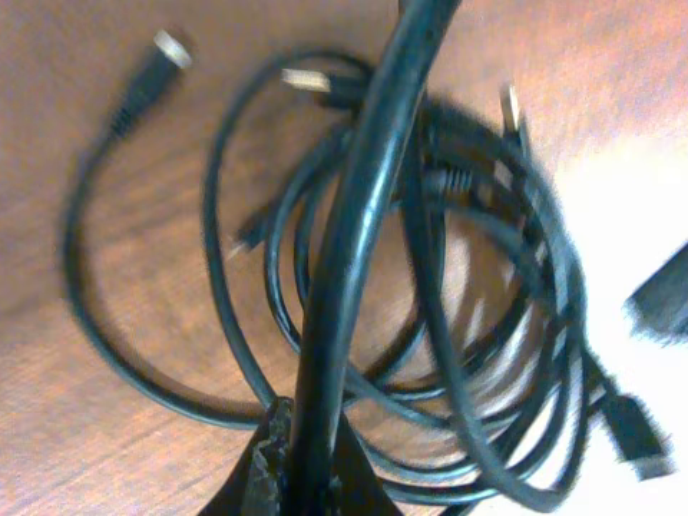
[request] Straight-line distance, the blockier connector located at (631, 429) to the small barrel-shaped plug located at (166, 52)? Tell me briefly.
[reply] Close to 25.0cm.
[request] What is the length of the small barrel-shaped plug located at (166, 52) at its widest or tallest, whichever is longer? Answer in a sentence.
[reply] My estimate is 4.2cm.
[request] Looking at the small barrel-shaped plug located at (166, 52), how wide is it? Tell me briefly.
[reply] Maybe 1.5cm.
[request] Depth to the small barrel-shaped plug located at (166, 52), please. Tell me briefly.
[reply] Around 19.3cm.
